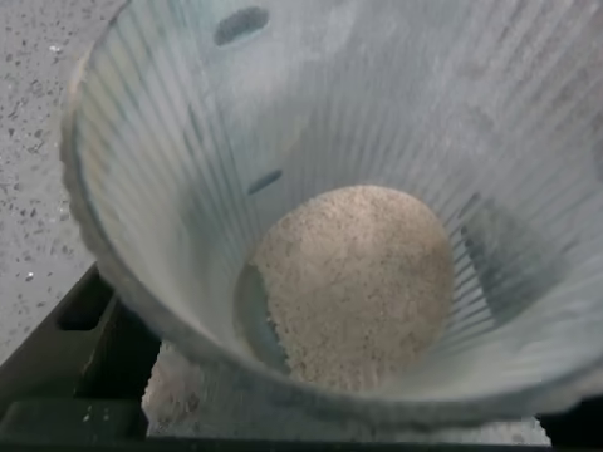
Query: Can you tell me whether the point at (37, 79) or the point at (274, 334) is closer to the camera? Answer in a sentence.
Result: The nearer to the camera, of the point at (37, 79) and the point at (274, 334), is the point at (274, 334).
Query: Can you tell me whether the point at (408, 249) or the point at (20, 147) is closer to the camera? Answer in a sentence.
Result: The nearer to the camera, of the point at (408, 249) and the point at (20, 147), is the point at (408, 249).
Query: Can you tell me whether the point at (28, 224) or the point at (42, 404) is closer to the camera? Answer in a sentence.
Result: The nearer to the camera, of the point at (28, 224) and the point at (42, 404), is the point at (42, 404).
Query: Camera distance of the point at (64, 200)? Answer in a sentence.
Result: The image puts the point at (64, 200) at a depth of 6.6 in.
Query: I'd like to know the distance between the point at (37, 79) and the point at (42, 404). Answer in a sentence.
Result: The estimated distance from the point at (42, 404) to the point at (37, 79) is 7.7 in.
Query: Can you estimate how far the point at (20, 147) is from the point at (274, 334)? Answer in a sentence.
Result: A straight line from the point at (274, 334) to the point at (20, 147) would be 5.7 in long.
